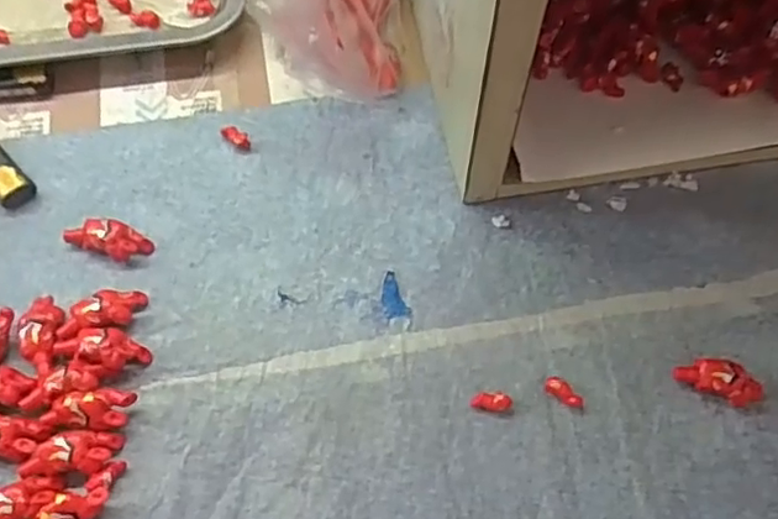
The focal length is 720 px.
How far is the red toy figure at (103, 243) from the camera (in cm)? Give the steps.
Endpoints: (68, 228), (150, 255)
Actual size ~ 4.4 cm
Size in the image = sqrt((150 - 68)**2 + (255 - 228)**2) = 86 px
Depth = focal length * actual size / size in the image = 720 * 4.4 / 86 = 36.8 cm
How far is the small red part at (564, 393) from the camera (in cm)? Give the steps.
Endpoints: (546, 378), (584, 408)
Actual size ~ 2.3 cm
Size in the image = sqrt((584 - 546)**2 + (408 - 378)**2) = 48 px
Depth = focal length * actual size / size in the image = 720 * 2.3 / 48 = 34.5 cm
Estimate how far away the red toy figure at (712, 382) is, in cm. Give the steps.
Endpoints: (675, 366), (762, 400)
Actual size ~ 4.5 cm
Size in the image = sqrt((762 - 675)**2 + (400 - 366)**2) = 93 px
Depth = focal length * actual size / size in the image = 720 * 4.5 / 93 = 34.8 cm
